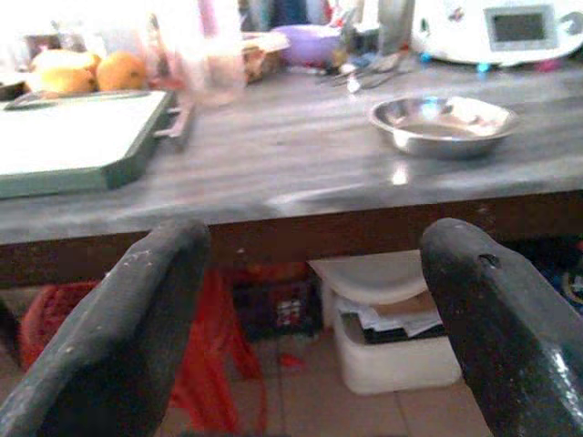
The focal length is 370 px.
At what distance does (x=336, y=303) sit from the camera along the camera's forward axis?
0.85 m

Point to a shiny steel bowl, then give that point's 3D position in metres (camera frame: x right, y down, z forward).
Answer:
(444, 122), at (0.170, -0.109, 0.423)

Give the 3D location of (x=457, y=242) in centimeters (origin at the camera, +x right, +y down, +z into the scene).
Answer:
(3.7, 0.6, 8.4)

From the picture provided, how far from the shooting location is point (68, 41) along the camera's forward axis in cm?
71.2

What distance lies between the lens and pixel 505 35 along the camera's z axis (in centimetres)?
68.2

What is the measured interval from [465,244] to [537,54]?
0.79 meters

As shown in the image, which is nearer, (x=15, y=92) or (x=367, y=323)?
(x=15, y=92)

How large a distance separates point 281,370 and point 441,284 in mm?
969

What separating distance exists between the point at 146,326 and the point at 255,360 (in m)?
0.94

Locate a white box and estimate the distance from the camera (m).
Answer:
(395, 340), 0.804 m

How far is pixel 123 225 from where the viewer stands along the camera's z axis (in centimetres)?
30.0

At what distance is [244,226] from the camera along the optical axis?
327 mm

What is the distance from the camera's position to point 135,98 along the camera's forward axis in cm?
51.3

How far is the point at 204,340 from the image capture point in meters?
0.53

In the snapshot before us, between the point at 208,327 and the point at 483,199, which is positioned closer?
the point at 483,199

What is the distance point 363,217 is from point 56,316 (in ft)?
1.59

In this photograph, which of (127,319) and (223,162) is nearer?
(127,319)

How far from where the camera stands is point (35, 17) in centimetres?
75.9

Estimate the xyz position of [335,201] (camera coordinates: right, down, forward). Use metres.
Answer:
(0.035, -0.014, 0.321)
